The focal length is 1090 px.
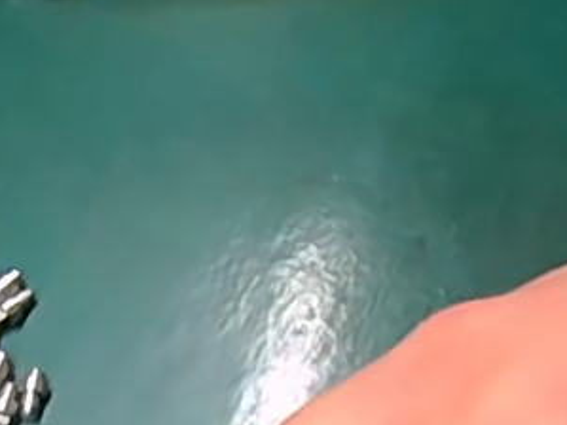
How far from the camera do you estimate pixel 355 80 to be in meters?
0.26

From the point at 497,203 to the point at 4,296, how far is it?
0.363 ft

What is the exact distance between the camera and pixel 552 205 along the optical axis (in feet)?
0.81

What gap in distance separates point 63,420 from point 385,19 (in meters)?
0.12

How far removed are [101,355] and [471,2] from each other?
0.13 metres

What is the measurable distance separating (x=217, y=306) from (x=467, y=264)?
0.06 metres

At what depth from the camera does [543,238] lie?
241 millimetres

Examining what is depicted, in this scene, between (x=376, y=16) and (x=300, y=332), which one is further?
(x=376, y=16)

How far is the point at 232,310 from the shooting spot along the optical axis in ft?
0.76

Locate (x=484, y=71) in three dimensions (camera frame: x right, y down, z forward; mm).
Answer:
(49, -35, 266)

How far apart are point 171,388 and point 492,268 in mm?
74

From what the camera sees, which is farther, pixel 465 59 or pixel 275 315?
pixel 465 59

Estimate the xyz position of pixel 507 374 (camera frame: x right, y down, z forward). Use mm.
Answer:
(31, 22, 149)

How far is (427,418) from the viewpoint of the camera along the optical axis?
0.497ft

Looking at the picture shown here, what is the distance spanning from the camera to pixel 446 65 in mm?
266

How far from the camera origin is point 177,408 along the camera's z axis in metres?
0.22

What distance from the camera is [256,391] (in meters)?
0.22

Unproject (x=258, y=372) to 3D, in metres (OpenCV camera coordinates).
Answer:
(-0.005, 0.033, 0.226)

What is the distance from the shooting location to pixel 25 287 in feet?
0.78

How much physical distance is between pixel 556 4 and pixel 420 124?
52mm
